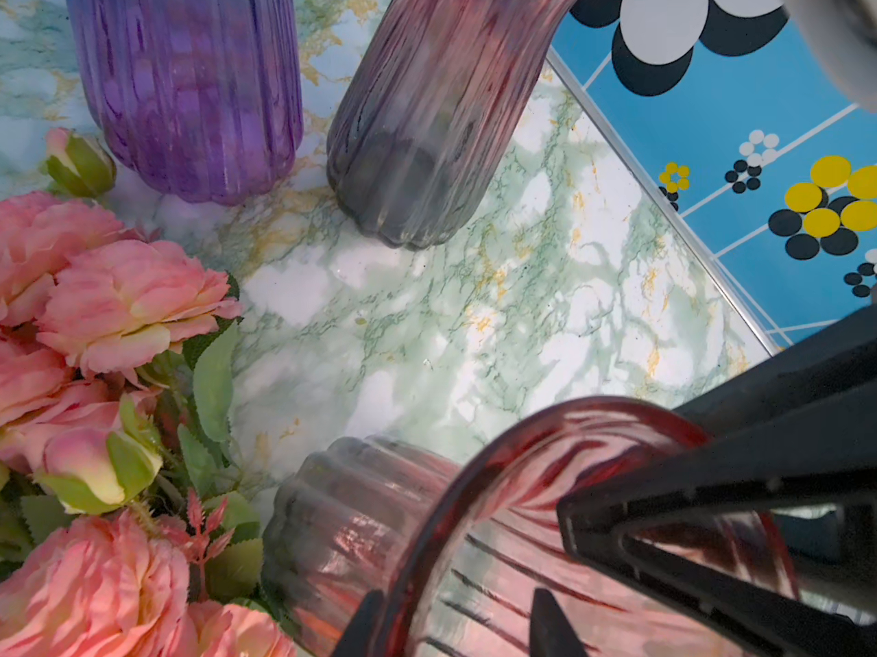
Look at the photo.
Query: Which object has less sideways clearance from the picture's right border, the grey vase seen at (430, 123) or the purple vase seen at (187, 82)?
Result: The grey vase
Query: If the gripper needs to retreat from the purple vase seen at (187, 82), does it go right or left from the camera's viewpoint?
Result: Right
